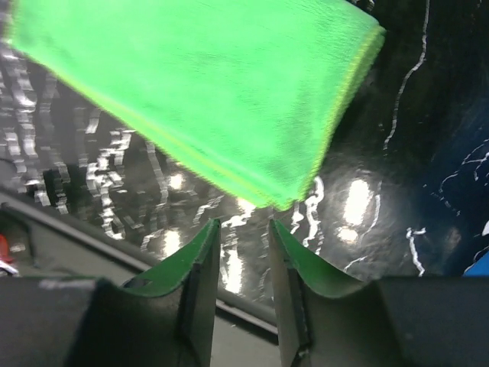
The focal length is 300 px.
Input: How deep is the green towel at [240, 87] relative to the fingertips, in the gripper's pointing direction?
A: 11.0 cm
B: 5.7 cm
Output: A: 11.0 cm
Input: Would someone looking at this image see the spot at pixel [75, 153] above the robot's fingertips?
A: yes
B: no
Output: A: yes
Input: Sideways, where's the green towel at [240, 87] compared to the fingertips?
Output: Left 0.3 cm
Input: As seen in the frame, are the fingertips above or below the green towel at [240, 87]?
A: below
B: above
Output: A: below
